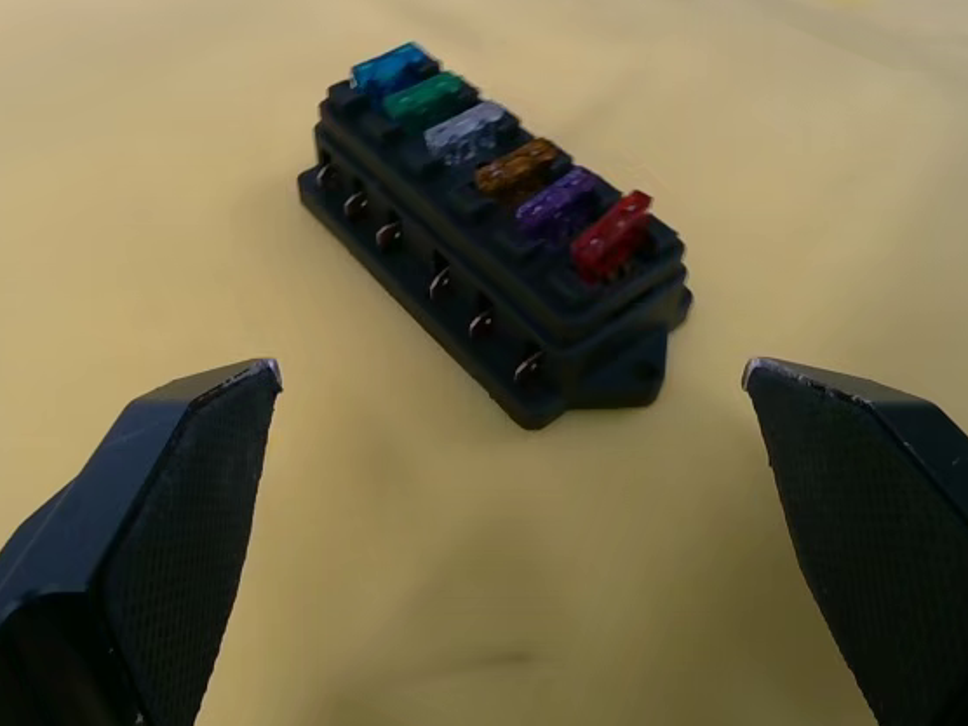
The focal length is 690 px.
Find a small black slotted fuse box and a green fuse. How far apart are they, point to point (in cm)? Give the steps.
Small black slotted fuse box: pixel (542, 274), depth ≈ 13.7 cm
Green fuse: pixel (429, 103), depth ≈ 16.3 cm
Gap across the image ≈ 4.9 cm
Depth gap = 16.3 - 13.7 = 2.6 cm
Total distance = sqrt(gap across the image^2 + depth gap^2) = sqrt(4.9^2 + 2.6^2) = 5.5 cm
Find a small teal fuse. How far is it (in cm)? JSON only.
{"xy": [394, 70], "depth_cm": 16.9}
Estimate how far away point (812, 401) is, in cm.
8.6
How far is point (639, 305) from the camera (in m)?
0.14
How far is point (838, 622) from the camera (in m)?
0.08
